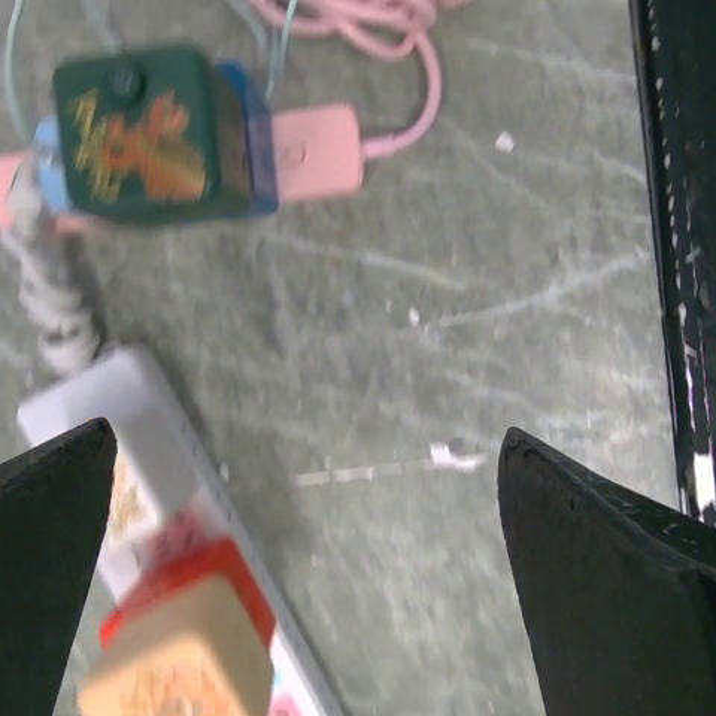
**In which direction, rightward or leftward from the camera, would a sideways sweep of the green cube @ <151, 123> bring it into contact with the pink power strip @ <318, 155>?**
Rightward

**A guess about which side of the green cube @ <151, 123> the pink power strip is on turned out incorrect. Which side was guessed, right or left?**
Left

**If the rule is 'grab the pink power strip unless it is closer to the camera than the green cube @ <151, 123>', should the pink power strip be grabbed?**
Yes

